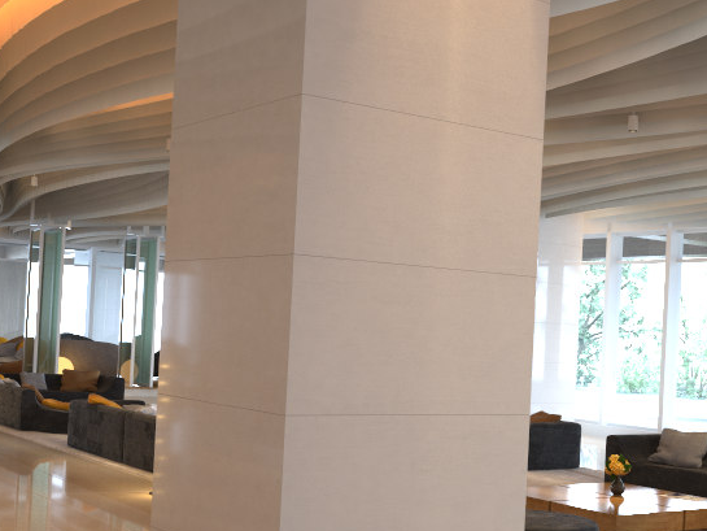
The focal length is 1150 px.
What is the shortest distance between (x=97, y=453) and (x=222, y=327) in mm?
9022

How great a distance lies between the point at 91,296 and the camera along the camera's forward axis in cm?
3167

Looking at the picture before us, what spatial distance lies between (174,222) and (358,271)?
3.98 feet

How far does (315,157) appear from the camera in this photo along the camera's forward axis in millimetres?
4581

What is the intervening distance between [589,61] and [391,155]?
393 cm

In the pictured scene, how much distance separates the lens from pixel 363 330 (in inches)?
184

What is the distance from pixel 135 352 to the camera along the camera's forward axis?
83.8ft

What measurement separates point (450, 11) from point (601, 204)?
11.6m

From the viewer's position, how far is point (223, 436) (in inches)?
194

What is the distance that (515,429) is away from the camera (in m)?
5.09

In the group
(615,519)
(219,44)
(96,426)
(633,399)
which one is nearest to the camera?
(219,44)

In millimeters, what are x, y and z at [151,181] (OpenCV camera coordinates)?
(-3092, -1287, 18290)

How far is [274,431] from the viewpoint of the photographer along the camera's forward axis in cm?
455

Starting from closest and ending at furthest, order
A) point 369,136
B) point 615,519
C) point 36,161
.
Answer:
1. point 369,136
2. point 615,519
3. point 36,161

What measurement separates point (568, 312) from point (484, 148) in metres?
13.4

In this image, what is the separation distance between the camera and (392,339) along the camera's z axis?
4.75m

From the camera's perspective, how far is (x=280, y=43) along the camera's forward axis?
473 cm

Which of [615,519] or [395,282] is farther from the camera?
[615,519]

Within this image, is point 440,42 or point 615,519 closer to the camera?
point 440,42

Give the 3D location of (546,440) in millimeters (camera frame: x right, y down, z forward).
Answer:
(2342, 2127, 13750)

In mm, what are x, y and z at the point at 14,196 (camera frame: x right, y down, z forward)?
(-6015, -1208, 21485)

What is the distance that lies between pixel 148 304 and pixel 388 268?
21.0 m
